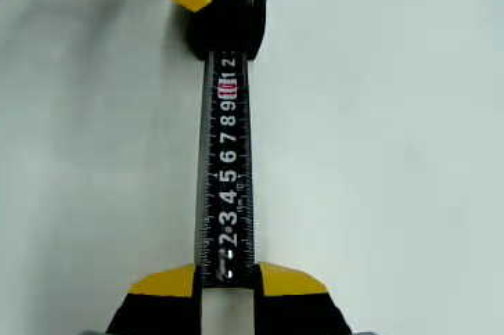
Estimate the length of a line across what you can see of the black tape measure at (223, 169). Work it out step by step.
Actual size ≈ 2.3 cm
Opposite edges: (201, 169), (251, 169)
Size in pixels = 251 − 201 = 50 px
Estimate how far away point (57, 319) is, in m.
0.106
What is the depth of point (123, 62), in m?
0.181
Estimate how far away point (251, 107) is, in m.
0.167
